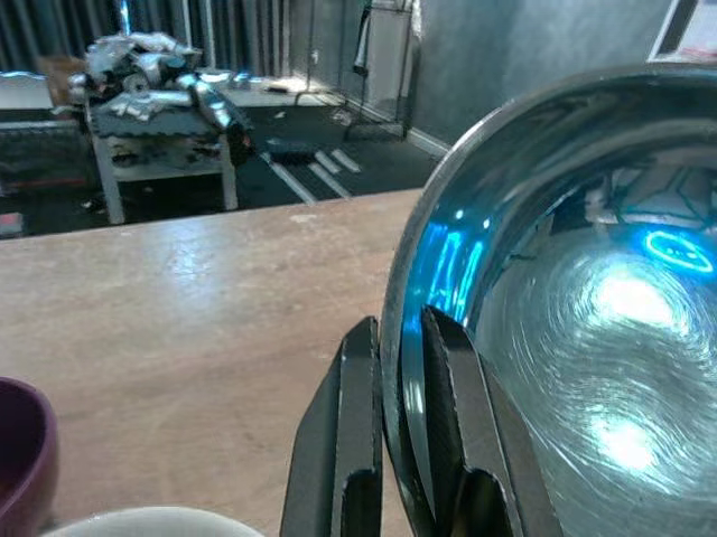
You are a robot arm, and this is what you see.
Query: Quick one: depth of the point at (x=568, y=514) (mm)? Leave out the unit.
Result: 108
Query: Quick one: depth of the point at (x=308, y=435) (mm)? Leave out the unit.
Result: 72
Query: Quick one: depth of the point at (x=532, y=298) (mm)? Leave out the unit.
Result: 131
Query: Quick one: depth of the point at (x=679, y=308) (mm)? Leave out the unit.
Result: 133
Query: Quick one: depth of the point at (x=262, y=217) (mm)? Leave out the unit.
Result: 488
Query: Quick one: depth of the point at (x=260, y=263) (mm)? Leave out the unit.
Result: 412
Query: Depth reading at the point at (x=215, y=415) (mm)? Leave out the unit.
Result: 267
